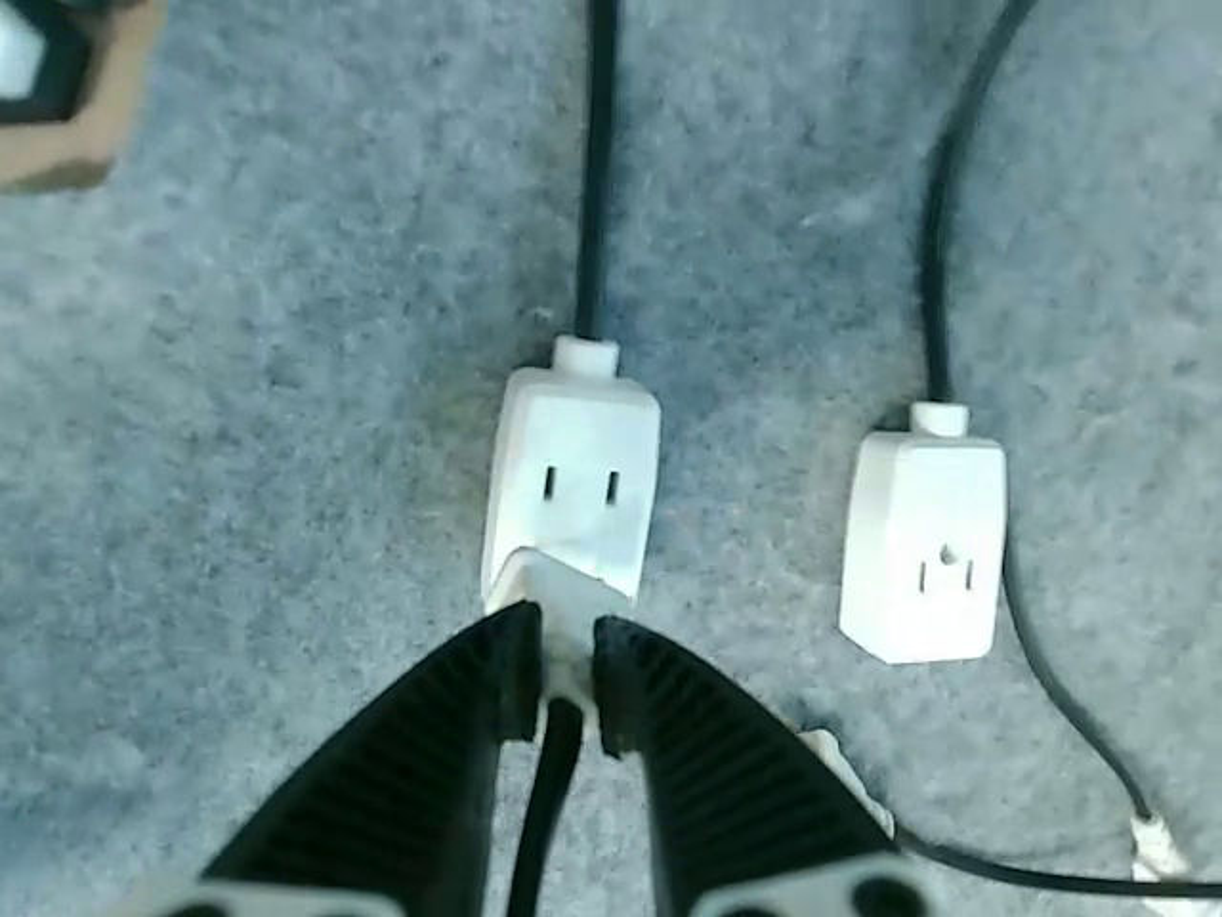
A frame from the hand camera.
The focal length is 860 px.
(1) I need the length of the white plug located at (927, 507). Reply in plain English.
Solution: Measured along its longest side, the white plug located at (927, 507) is about 5.7 cm.
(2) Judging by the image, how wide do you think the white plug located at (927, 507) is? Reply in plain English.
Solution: The true width of the white plug located at (927, 507) is 3.3 cm.
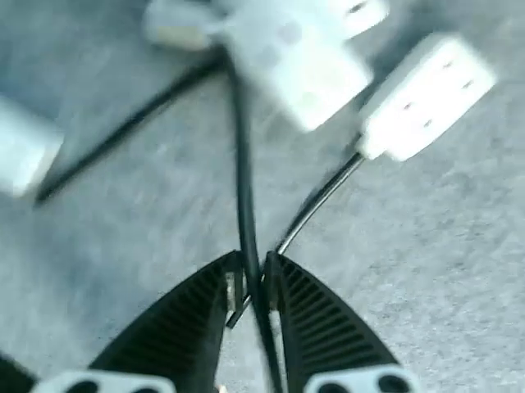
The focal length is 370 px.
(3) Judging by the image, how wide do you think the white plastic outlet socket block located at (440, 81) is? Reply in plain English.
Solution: The true width of the white plastic outlet socket block located at (440, 81) is 3.4 cm.
